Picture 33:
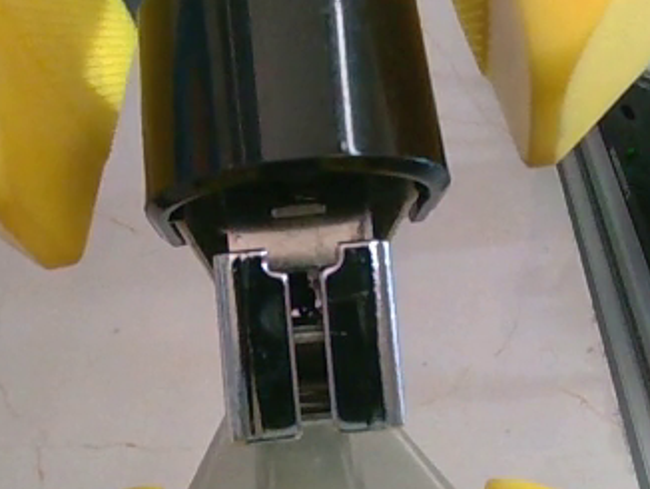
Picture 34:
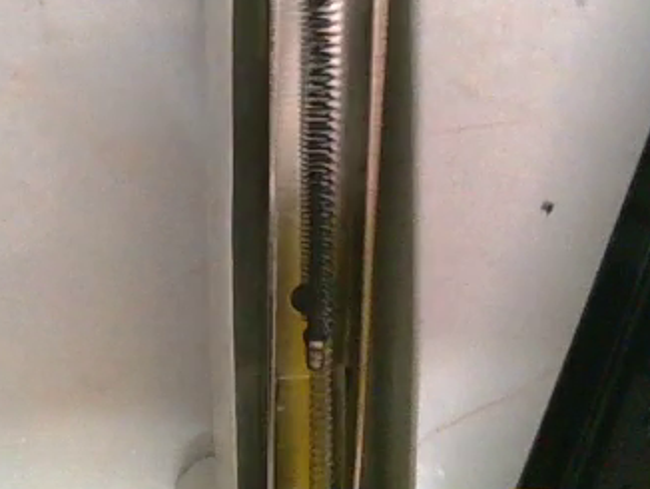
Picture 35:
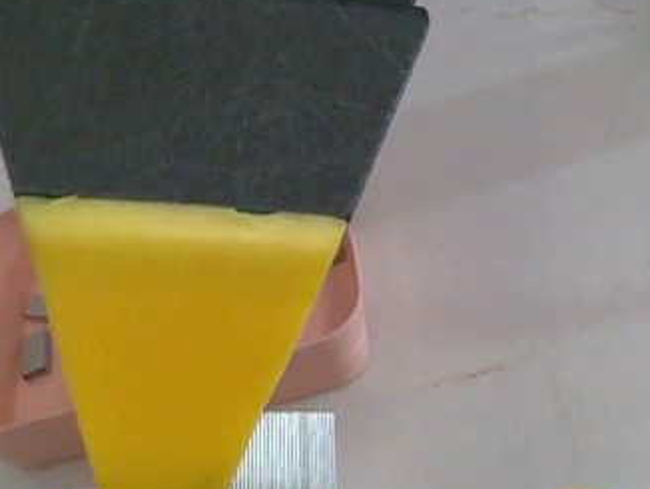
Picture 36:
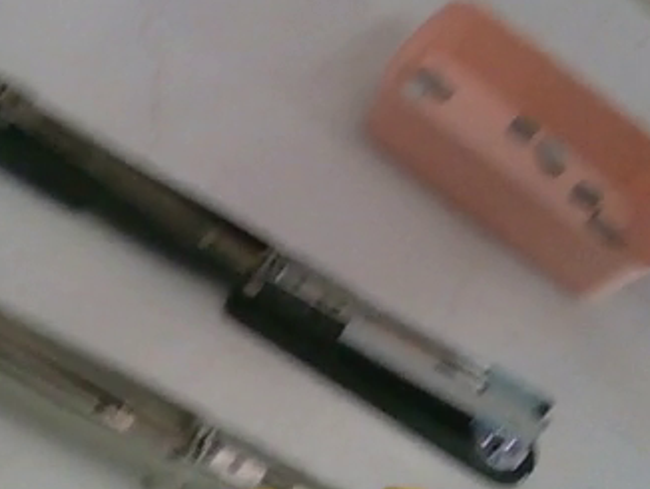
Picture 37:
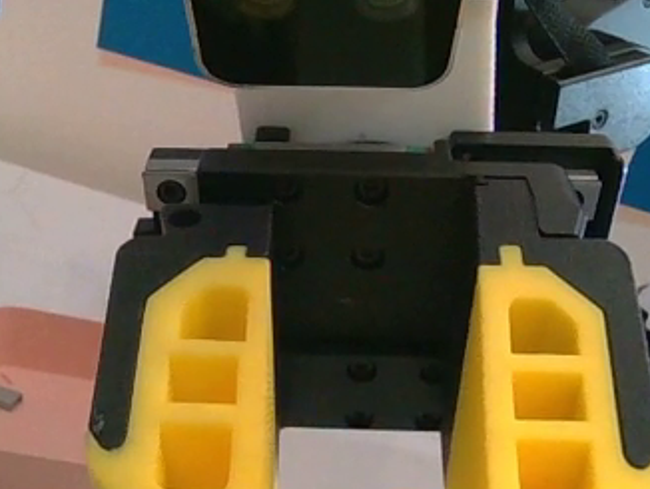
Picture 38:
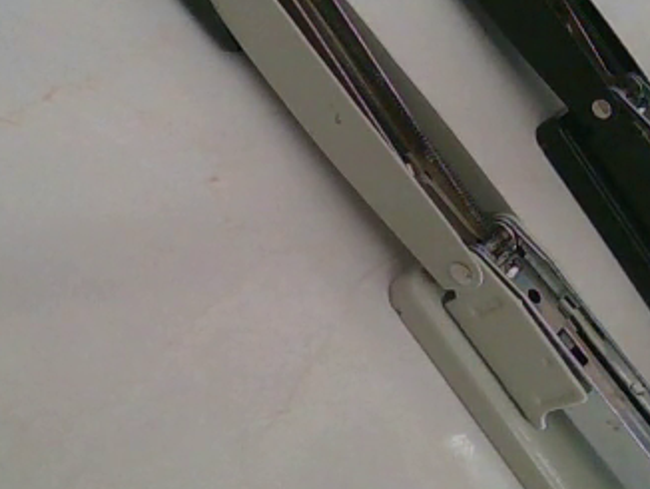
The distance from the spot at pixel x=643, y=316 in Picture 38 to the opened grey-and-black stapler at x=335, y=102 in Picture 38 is 128 millimeters.
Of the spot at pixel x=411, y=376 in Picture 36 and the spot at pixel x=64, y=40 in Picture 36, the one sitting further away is the spot at pixel x=64, y=40 in Picture 36.
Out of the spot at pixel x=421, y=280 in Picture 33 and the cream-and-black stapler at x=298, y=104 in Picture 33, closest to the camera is the cream-and-black stapler at x=298, y=104 in Picture 33.
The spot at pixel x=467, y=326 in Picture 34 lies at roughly 124 millimeters from the camera.
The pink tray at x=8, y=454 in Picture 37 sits 389 millimeters from the camera.
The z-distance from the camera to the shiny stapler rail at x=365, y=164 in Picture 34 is 91 millimeters.
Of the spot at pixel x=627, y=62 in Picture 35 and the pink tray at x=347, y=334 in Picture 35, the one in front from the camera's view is the pink tray at x=347, y=334 in Picture 35.
